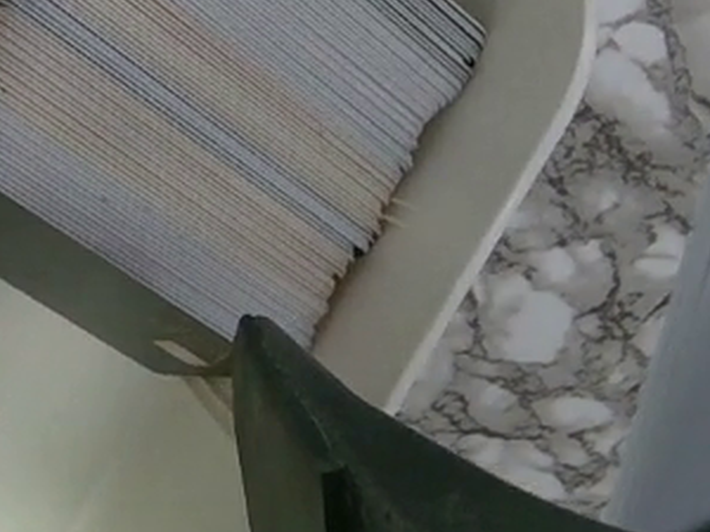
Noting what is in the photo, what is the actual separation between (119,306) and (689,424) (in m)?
0.202

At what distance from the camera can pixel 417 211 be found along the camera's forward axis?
0.664ft

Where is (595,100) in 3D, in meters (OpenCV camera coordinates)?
(0.061, -0.044, 0.289)

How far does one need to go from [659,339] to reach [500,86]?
0.146 metres

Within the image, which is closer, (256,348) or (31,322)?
(256,348)

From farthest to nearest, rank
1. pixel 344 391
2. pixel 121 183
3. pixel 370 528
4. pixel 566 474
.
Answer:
pixel 566 474 > pixel 121 183 > pixel 344 391 > pixel 370 528

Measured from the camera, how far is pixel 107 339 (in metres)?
0.234

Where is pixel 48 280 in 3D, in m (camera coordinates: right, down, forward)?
(-0.064, 0.003, 0.208)

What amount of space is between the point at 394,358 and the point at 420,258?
0.065ft

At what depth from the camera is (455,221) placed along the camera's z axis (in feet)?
0.633

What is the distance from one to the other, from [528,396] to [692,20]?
0.362 feet

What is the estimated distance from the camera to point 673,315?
1.058 feet

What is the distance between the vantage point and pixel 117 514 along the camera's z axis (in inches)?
9.63

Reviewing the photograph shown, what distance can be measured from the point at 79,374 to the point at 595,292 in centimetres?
14.7

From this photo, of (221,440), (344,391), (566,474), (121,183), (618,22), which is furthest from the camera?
(566,474)

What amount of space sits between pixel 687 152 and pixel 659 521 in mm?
115

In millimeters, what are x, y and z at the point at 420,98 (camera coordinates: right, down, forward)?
(11, -32, 202)

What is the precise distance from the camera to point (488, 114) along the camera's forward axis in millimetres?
199

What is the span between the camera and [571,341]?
1.009 feet

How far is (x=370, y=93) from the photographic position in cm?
19.7

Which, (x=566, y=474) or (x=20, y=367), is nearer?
(x=20, y=367)

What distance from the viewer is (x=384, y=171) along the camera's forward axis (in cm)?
20.3

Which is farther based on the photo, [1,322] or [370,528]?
[1,322]
